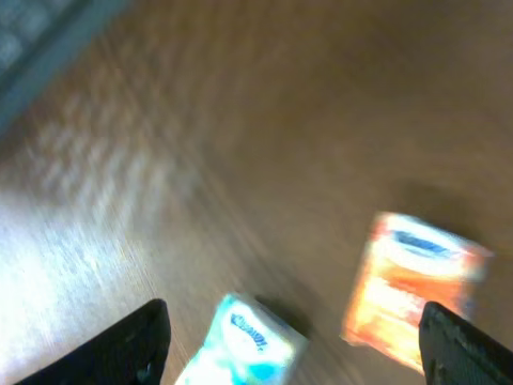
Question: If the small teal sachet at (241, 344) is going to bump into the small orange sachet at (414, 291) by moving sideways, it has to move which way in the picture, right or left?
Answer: right

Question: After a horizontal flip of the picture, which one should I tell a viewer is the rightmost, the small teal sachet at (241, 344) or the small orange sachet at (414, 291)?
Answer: the small teal sachet

